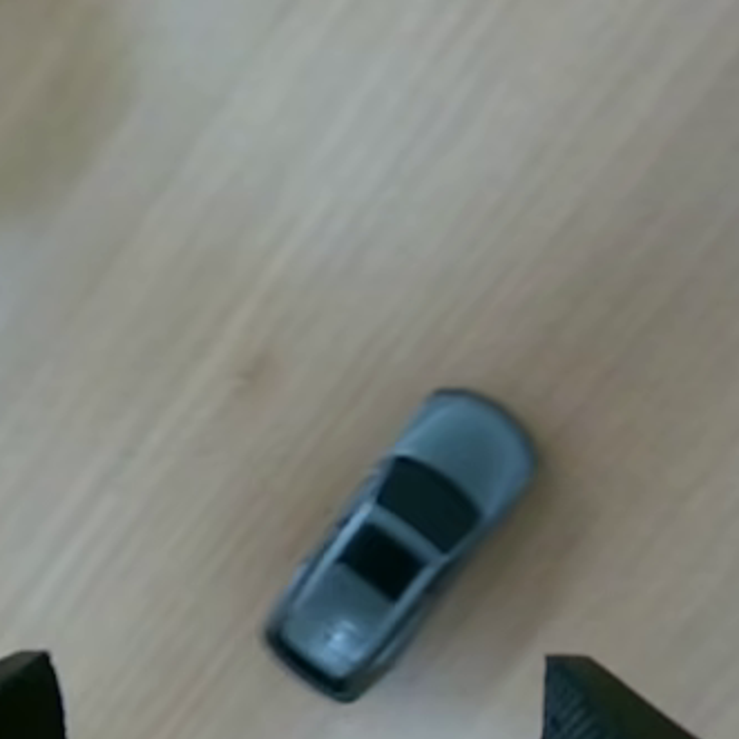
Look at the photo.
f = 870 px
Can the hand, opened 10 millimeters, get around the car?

No

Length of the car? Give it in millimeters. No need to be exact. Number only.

68

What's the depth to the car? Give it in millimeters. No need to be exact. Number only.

171

